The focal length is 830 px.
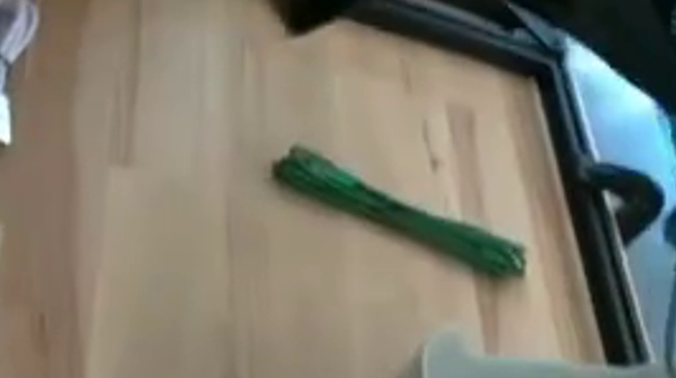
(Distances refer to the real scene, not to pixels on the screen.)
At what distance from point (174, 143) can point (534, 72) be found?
31.6cm

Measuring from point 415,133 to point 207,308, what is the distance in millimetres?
211

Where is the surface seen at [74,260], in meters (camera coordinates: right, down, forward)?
(-0.126, 0.035, 0.410)

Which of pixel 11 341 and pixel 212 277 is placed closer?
pixel 11 341

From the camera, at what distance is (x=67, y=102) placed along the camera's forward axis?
46.3cm

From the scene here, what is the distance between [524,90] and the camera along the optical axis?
65.0 centimetres

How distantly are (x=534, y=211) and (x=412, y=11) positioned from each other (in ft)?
0.573

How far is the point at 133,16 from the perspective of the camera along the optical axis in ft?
1.707

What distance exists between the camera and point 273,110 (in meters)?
0.523

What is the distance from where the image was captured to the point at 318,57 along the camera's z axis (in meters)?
0.569

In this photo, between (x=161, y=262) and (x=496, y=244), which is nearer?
(x=161, y=262)

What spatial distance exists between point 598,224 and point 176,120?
0.297 metres

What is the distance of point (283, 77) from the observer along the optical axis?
1.784ft

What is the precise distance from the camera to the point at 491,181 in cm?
57.2

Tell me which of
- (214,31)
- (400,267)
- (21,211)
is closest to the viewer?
(21,211)

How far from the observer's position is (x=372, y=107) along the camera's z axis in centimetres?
56.3

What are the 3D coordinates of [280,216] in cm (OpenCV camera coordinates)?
(-3.1, 1.7, 47.8)
